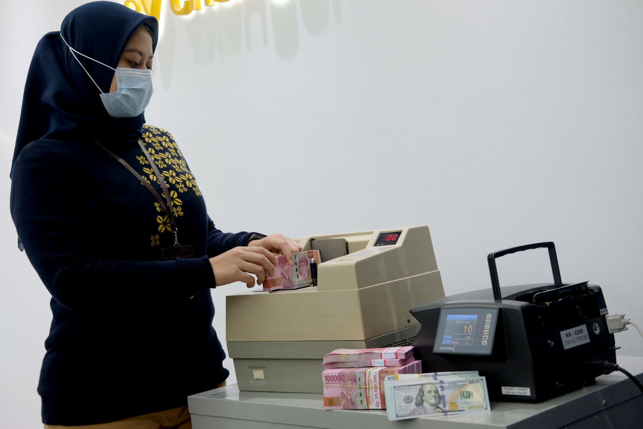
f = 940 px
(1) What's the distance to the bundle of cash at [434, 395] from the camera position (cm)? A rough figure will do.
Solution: 141 centimetres.
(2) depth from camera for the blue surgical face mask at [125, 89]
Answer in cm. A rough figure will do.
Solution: 173 centimetres.
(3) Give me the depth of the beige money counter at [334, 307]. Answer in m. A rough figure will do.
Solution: 1.63 metres.
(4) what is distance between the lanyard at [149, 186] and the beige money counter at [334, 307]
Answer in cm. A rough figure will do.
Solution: 40 centimetres.
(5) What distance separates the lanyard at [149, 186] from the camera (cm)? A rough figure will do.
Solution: 169 centimetres.
